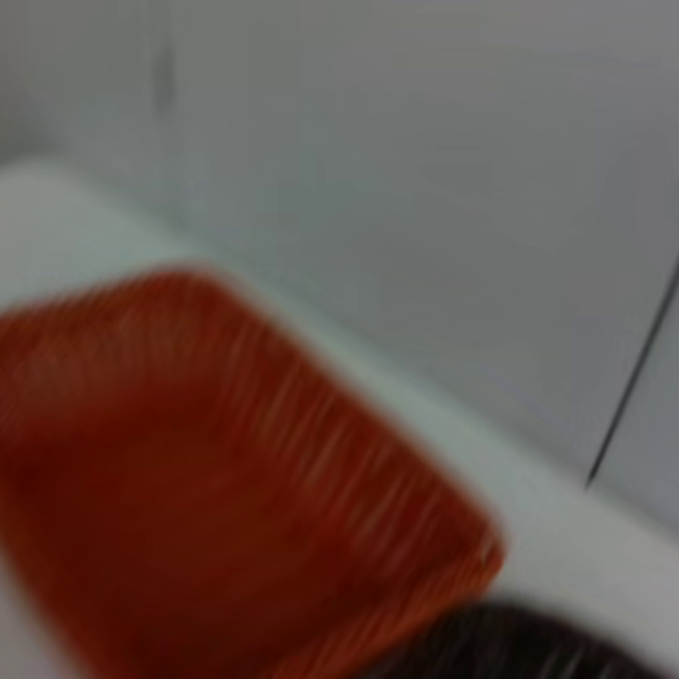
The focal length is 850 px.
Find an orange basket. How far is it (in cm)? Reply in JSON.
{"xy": [202, 468], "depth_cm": 54.5}
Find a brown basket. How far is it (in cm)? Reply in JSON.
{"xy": [512, 644], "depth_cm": 42.9}
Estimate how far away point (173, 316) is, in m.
0.570
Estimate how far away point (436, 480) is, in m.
0.462
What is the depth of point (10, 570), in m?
0.410
